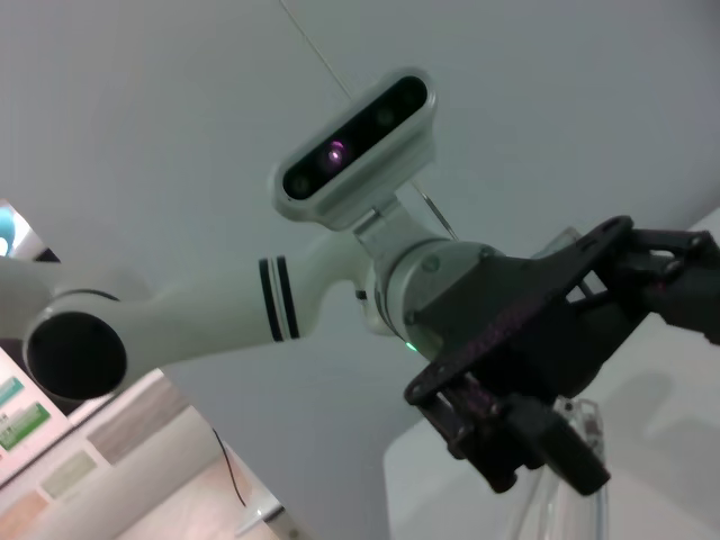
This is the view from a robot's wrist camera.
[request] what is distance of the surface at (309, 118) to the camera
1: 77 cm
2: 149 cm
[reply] 1
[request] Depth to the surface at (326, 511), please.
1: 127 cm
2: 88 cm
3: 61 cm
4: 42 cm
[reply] 2
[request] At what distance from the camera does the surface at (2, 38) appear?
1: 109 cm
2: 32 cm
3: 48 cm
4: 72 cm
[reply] 4
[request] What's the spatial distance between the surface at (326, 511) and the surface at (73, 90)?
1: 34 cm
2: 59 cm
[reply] 2
